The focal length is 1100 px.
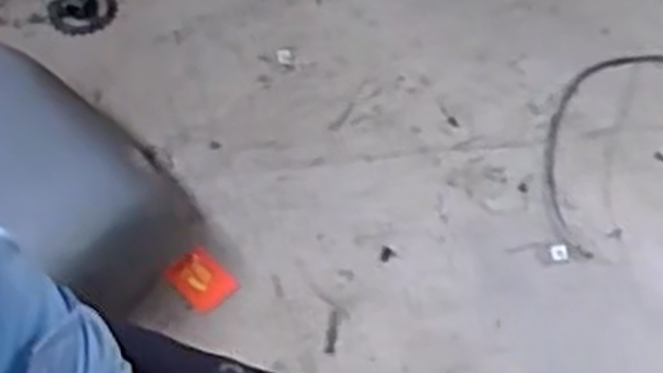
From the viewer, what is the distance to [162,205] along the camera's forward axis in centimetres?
111.8

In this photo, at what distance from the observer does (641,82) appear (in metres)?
1.278

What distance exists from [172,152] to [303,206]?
0.532 feet

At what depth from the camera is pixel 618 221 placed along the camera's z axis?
1173 mm

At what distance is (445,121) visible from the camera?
1248mm

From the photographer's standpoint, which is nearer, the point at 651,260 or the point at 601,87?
the point at 651,260

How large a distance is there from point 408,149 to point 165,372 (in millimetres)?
750

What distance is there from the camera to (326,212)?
116.5cm

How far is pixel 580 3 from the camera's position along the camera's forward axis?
1354mm

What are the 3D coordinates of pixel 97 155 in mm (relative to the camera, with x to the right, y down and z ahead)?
(-233, -31, 1094)

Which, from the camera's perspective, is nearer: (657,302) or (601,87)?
(657,302)

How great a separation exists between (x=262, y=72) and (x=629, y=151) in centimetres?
42.7

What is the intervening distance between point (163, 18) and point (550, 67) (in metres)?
0.465

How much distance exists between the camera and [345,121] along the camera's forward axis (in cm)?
123.8

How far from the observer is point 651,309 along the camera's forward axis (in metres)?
1.099

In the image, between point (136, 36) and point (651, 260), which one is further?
point (136, 36)

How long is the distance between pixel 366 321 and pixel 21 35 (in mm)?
551

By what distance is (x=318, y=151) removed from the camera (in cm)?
121.0

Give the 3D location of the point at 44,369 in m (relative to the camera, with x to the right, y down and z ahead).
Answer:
(-0.094, 0.060, 0.356)

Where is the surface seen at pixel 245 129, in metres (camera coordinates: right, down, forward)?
(-0.095, -0.064, 1.220)

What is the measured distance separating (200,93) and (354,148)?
0.611 ft
